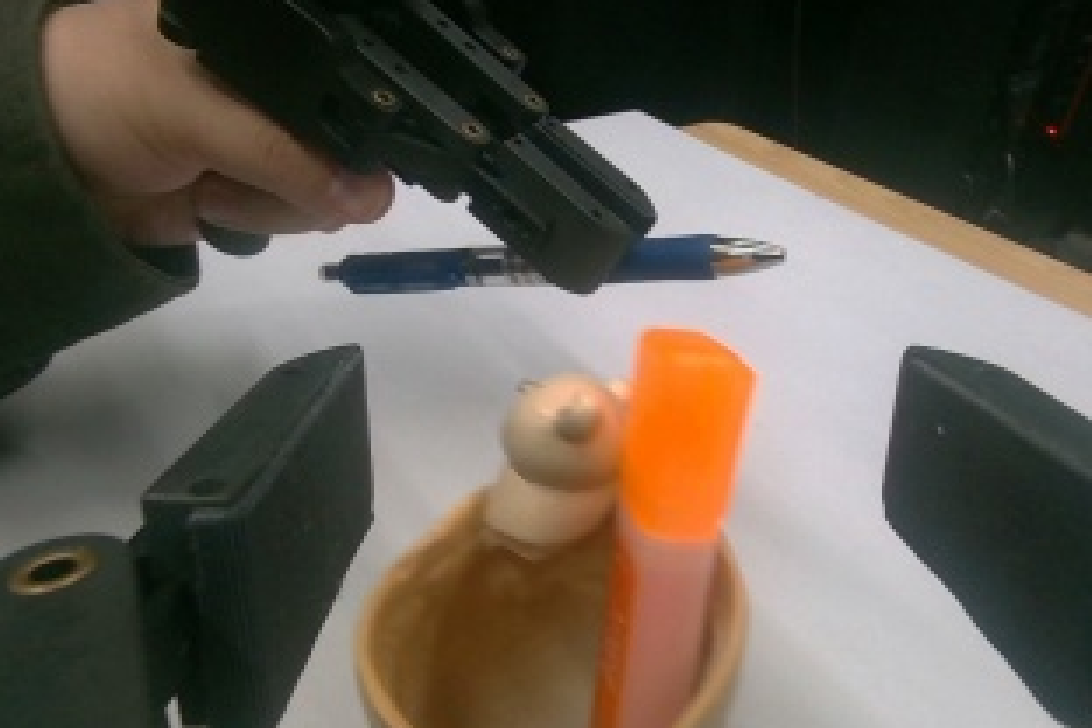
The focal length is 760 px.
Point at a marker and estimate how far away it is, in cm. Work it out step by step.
Pixel: (691, 379)
Opposite edges: (616, 542), (716, 560)
Size in the image = sqrt((716 - 616)^2 + (560 - 542)^2) = 102 px
Physical size: about 1.9 cm
Depth = focal length * physical size / size in the image = 760 * 1.9 / 102 = 14.2 cm
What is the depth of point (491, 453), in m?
0.29
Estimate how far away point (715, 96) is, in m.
1.45
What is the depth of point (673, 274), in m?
0.19
